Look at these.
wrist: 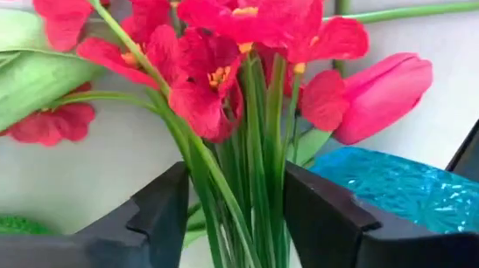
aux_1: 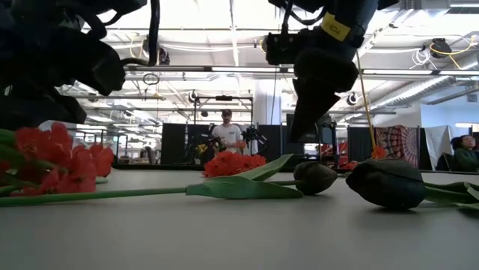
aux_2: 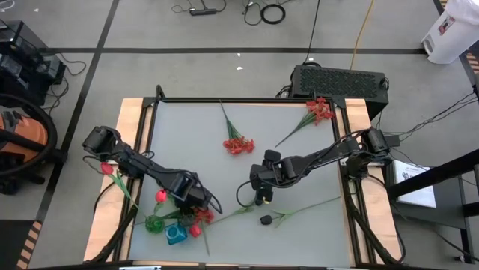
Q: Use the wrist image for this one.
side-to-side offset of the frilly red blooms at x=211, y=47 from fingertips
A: That's 0.8 centimeters to the left.
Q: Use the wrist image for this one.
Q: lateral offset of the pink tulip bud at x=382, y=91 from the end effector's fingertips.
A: 6.0 centimeters to the right to line up with the pink tulip bud at x=382, y=91.
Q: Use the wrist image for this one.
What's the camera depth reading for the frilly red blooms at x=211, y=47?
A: 8.3 centimeters, roughly.
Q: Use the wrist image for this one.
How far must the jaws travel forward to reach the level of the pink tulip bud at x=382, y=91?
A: Something like 1.3 centimeters.
